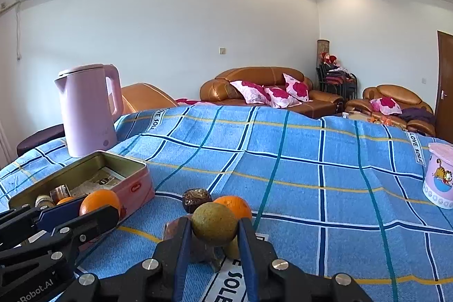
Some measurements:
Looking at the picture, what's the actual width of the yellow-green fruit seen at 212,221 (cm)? 2.6
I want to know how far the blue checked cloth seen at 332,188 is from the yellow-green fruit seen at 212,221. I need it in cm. 23.5
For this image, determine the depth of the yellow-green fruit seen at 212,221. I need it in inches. 4.4
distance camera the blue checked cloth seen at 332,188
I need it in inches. 10.7
